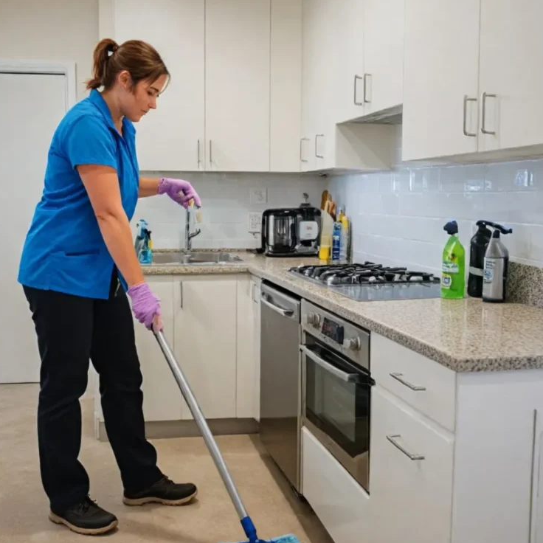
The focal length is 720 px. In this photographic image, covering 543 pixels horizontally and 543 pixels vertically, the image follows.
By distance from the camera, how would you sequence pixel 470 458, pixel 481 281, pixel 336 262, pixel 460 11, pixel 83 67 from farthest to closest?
pixel 83 67 > pixel 336 262 > pixel 481 281 > pixel 460 11 > pixel 470 458

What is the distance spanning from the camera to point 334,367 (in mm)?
2106

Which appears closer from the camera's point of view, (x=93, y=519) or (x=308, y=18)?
(x=93, y=519)

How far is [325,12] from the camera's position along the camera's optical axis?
322cm

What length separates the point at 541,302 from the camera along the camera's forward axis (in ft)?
6.66

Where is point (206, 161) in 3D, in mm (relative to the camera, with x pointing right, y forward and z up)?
(-333, 3686, 563)

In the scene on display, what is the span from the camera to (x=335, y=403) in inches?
85.2

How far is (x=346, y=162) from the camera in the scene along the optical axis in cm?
311

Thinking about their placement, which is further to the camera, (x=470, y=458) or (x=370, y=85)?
(x=370, y=85)

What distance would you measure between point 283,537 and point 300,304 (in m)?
0.77

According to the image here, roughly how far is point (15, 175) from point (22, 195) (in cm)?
12

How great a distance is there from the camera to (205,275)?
3.32 metres

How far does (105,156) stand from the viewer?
2.16 m

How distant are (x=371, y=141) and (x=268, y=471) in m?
1.47

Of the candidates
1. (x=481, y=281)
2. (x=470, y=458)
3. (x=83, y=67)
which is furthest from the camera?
(x=83, y=67)

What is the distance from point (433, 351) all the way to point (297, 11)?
105 inches

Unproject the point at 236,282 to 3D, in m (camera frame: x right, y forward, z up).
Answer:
(-0.16, 3.35, -0.05)

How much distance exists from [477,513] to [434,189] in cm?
152

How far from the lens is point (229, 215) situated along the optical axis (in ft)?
13.3

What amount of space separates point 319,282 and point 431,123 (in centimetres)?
74

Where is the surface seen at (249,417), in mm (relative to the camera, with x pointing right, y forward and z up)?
(-104, 3462, -701)

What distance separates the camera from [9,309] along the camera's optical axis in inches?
170
